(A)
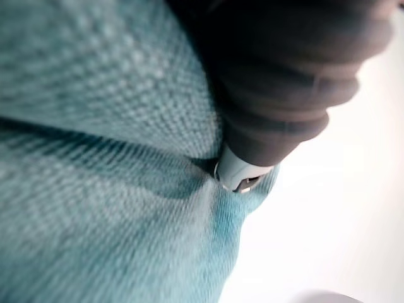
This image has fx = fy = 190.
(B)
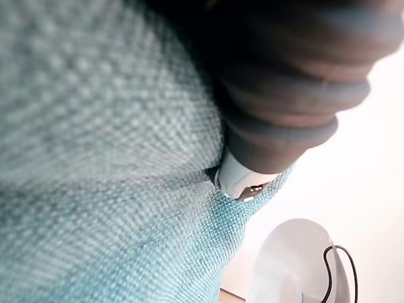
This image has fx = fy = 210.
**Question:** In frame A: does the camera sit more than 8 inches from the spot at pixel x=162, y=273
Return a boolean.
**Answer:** false

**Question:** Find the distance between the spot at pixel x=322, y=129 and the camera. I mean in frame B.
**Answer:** 2.8 inches

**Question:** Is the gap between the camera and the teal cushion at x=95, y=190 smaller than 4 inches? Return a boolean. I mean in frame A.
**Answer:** true

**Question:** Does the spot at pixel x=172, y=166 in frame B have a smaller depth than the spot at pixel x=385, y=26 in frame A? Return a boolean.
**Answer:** false

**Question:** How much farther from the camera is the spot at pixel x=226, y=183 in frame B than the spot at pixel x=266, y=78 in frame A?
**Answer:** 1.1 inches

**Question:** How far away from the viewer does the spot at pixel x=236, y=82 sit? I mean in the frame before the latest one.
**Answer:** 2.7 inches

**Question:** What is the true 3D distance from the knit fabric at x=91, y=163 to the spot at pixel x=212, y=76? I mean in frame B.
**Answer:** 1.9 inches

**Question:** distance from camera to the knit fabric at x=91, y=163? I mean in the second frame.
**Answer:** 2.6 inches

